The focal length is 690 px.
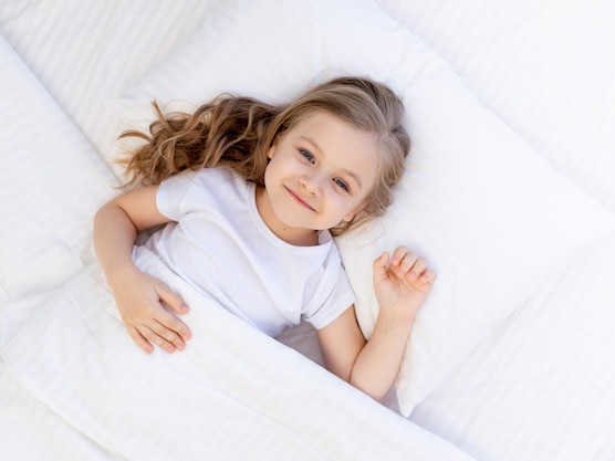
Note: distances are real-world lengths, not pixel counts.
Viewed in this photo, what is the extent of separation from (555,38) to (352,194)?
1.87ft

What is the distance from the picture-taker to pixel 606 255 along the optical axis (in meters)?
1.31

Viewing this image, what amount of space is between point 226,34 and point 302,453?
78 cm

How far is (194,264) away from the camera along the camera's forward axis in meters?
1.25

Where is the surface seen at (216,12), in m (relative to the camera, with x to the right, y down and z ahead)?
(-0.18, -0.43, 1.35)

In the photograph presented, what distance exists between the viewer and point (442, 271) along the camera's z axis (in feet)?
4.07

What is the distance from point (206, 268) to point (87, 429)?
13.4 inches

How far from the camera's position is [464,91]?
129 cm

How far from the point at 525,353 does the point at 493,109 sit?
1.57 feet

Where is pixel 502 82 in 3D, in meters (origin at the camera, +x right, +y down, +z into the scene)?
(0.39, -0.30, 1.37)

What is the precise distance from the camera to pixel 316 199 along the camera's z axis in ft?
3.74

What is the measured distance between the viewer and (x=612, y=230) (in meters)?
1.24

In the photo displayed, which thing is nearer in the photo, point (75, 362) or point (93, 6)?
point (75, 362)

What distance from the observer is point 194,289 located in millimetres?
1213

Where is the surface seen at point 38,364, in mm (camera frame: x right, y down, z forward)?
(-465, 231, 1198)

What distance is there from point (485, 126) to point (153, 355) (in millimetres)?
719

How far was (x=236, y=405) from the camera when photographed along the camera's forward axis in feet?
3.91

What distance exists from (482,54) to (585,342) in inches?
23.5

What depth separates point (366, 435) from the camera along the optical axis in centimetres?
119
